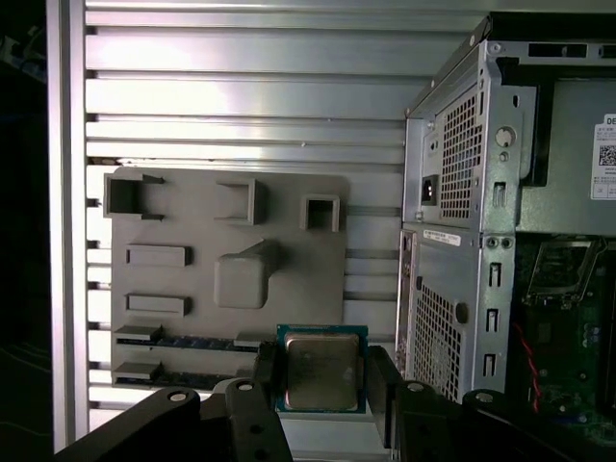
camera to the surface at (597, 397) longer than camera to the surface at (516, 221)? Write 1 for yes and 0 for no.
1
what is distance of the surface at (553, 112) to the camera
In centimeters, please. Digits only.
18.7
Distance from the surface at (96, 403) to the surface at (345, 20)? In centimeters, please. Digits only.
43.6
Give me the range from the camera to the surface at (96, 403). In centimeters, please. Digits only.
37.5
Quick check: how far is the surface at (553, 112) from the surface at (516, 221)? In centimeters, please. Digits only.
5.7
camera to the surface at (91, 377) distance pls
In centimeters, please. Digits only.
37.2
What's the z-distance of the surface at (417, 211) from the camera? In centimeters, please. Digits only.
33.7
